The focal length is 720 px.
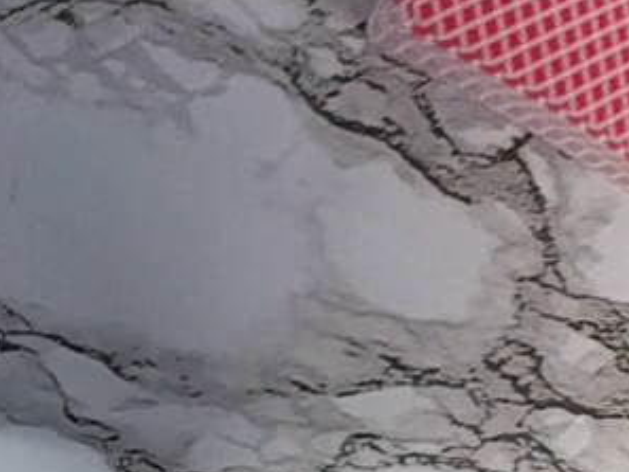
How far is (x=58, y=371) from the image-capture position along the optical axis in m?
0.120

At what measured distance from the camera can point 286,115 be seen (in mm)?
120

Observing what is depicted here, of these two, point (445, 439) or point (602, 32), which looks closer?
point (602, 32)

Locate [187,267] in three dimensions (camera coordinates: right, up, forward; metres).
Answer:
(-0.022, -0.005, 0.120)

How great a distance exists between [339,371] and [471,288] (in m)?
0.027

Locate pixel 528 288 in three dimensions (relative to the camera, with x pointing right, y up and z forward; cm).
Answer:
(3.9, -0.9, 12.6)

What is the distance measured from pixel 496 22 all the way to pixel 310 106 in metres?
0.034

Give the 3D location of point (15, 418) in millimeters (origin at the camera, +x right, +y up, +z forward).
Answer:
(-55, -33, 120)

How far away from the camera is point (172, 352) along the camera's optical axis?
0.121 m

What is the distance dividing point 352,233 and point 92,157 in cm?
4.6

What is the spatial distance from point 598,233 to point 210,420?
0.258ft

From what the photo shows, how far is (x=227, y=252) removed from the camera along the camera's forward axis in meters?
0.121

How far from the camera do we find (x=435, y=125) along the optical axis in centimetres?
12.2

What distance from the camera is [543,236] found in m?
0.125

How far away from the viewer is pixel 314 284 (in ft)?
0.402

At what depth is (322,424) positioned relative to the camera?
125 millimetres

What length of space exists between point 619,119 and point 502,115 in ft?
0.069

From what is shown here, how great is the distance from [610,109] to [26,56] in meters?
0.097

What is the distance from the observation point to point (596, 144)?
10.9cm
